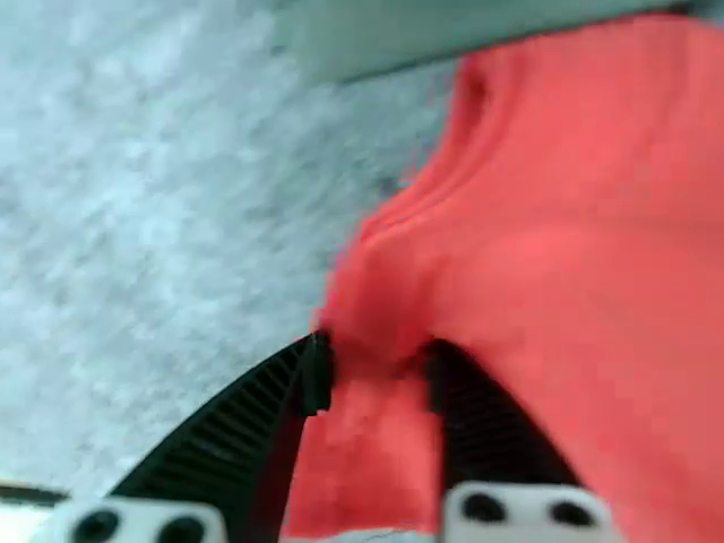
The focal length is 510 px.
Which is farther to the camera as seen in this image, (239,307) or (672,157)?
(239,307)

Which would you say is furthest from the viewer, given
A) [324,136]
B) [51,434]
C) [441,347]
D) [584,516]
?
[51,434]

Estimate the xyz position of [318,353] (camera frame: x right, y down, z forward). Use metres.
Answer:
(-0.007, 0.020, 0.117)

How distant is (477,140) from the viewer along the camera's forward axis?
90 mm

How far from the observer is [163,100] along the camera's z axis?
0.305 ft

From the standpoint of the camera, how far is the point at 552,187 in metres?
0.093

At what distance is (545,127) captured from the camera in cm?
8.7

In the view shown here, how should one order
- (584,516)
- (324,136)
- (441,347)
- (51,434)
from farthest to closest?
(51,434)
(441,347)
(324,136)
(584,516)

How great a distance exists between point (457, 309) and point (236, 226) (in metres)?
0.051

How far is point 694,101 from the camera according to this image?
0.264ft

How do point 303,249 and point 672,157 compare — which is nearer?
point 672,157

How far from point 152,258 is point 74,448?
0.328ft

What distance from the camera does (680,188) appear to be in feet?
0.293

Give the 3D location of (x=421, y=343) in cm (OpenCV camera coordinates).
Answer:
(1.7, 1.8, 12.1)

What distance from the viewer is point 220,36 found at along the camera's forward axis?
0.085 m

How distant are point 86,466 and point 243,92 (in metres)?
0.158

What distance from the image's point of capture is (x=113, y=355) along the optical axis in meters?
0.141

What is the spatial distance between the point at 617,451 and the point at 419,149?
3.71 inches

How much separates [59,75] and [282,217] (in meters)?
0.047

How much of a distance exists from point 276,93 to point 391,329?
0.058 metres

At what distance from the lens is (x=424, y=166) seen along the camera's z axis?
0.312ft

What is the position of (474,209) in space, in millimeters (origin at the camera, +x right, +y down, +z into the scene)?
(24, -11, 98)

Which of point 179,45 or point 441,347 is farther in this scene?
point 441,347
